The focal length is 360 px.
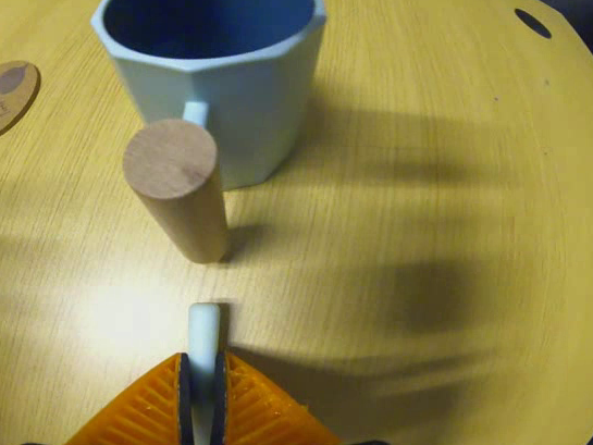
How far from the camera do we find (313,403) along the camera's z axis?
0.14 meters

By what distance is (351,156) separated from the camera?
18.4 cm

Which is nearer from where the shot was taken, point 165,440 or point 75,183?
point 165,440

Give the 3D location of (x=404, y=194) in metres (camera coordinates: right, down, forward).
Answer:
(0.059, -0.017, 0.182)

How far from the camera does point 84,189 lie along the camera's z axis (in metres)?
0.16

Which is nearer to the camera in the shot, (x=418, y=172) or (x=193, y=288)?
(x=193, y=288)

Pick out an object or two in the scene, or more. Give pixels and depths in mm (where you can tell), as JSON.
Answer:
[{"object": "pale toothbrush", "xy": [202, 334], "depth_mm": 132}, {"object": "light blue cup", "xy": [219, 62]}]

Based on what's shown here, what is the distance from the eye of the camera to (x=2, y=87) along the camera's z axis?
164 millimetres

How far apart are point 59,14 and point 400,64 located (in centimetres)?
28.0

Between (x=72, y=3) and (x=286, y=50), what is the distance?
11.03 inches

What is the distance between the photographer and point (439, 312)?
0.17 meters

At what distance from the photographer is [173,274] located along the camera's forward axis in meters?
0.15

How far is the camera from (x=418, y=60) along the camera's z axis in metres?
0.22

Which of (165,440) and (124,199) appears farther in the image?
(124,199)

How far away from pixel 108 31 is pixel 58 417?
0.644 feet

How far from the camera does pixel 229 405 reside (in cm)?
9.9

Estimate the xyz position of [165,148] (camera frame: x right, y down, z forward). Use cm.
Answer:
(-2.5, -1.7, 6.3)

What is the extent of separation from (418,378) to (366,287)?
0.205 ft
